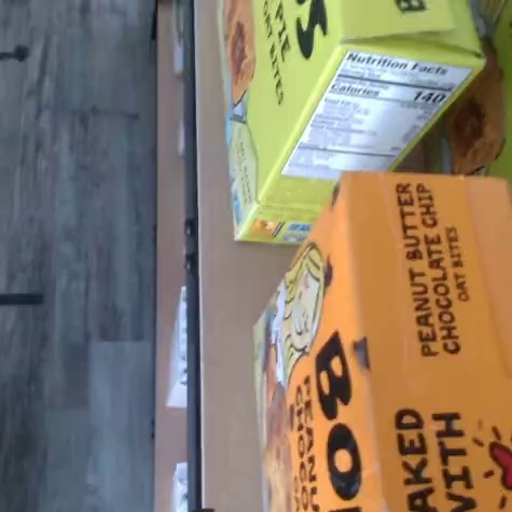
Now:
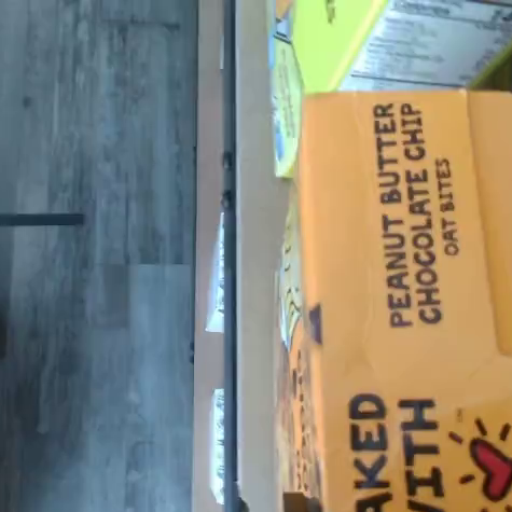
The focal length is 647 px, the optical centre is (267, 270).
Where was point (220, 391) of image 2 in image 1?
[182, 465]
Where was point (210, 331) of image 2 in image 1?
[171, 405]
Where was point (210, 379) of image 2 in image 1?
[172, 455]
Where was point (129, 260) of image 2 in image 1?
[89, 338]
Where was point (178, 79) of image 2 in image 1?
[138, 163]
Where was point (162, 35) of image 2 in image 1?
[122, 122]
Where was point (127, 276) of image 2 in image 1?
[87, 354]
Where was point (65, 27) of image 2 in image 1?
[27, 115]
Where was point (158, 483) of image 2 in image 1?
out of view
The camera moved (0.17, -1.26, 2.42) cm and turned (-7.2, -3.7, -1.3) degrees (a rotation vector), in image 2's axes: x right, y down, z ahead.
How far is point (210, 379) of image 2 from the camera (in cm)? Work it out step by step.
Match in image 1: (172, 455)
Lens distortion: small
Corrected for the turn = (172, 455) rotated by (7.2, 3.7, 1.3) degrees = (213, 367)
Disparity in y = 367 - 379 = -12 px
Pixels from centre = 367 - 270 = 97 px
Depth = (focal length * move down - pixels from centre * move ahead) / disparity = (647 * (-1.26) - 97 * 2.42) / (-12) = (-815.22 - 234.74) / (-12) = -1049.96 / (-12) = 87.5 cm
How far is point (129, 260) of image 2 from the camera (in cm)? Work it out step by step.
Match in image 1: (89, 338)
Lens distortion: small
Corrected for the turn = (89, 338) rotated by (7.2, 3.7, 1.3) degrees = (133, 253)
Disparity in y = 253 - 260 = -7 px, too small to triangulate
Depth by eye ~ 100.1 cm
